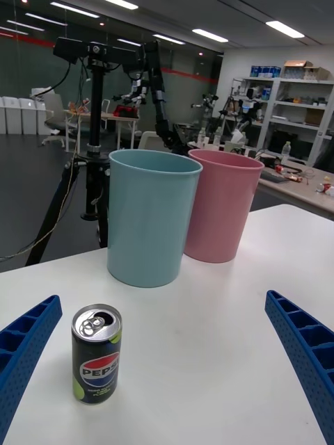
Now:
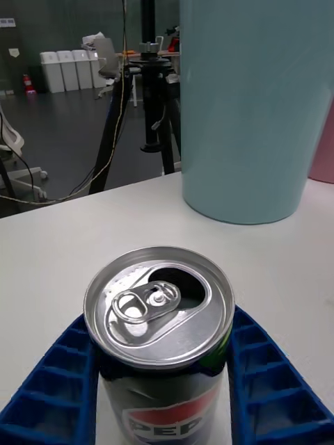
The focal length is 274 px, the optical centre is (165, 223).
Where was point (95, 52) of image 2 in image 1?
[43, 103]
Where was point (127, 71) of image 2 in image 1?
[76, 163]
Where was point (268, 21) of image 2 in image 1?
[149, 195]
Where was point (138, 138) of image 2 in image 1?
[79, 190]
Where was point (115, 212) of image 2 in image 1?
[62, 277]
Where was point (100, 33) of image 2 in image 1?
[50, 88]
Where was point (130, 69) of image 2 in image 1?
[78, 163]
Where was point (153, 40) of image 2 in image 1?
[97, 143]
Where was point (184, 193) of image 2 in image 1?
[108, 265]
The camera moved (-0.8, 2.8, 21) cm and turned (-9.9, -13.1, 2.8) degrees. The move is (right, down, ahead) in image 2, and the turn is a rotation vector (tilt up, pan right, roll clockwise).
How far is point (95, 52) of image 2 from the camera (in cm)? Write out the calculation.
Match in image 1: (43, 103)
Lens distortion: small
Corrected for the turn = (43, 103) rotated by (9.9, 13.1, -2.8) degrees = (98, 58)
Parallax in y = 58 − 52 = 6 px, too small to triangulate
Estimated depth ≈ 540.5 cm
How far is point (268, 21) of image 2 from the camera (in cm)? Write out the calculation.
Match in image 1: (149, 195)
Lens distortion: small
Corrected for the turn = (149, 195) rotated by (9.9, 13.1, -2.8) degrees = (210, 144)
Parallax in y = 144 − 21 = 123 px
Pixels from centre = 144 − 223 = -79 px
Depth = (focal length × move down − pixels from centre × move ahead) ÷ parallax = (274 × 2.8 − (-79) × 21) ÷ 123 = (767.2 − (-1659)) ÷ 123 = 2426.2 ÷ 123 = 19.7 cm
